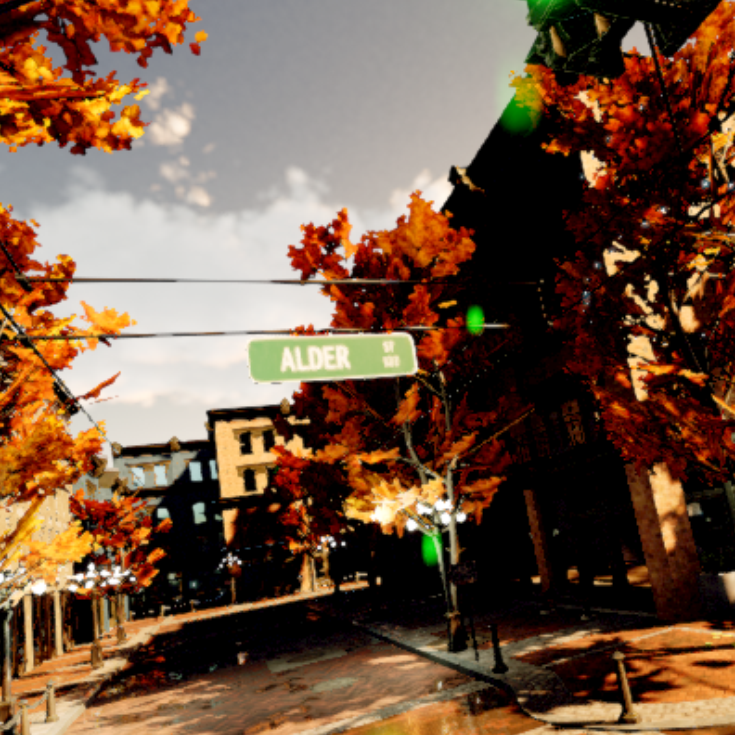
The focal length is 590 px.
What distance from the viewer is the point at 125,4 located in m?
7.46

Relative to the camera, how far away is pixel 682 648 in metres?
9.36

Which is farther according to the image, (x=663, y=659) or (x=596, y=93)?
(x=596, y=93)

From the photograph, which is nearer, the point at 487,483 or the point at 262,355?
the point at 262,355

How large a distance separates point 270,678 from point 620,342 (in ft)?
38.4

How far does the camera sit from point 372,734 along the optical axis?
28.8 ft

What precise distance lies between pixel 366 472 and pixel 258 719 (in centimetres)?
669

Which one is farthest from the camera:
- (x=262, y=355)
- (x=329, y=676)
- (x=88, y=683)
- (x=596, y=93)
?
(x=88, y=683)

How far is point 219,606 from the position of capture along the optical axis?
4843cm

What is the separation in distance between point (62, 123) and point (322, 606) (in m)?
27.1

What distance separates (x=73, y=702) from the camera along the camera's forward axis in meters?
16.1

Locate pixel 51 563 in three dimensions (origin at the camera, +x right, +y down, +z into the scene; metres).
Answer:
(-5.87, 3.78, 12.03)

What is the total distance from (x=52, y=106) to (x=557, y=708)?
1019 cm

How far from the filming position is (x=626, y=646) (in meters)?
10.3

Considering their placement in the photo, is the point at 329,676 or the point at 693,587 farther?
the point at 329,676

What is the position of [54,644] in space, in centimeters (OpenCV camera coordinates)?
(-1456, 1334, 2977)

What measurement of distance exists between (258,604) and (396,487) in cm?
3028

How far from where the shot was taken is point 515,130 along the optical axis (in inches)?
681

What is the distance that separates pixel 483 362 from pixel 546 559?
6.27m

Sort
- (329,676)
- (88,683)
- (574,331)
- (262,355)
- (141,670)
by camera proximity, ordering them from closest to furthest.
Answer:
(262,355), (574,331), (329,676), (88,683), (141,670)

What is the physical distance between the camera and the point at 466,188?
20.0 meters

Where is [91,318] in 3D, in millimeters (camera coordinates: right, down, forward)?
(-6327, -1056, 15355)

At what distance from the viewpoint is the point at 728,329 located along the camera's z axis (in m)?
9.80
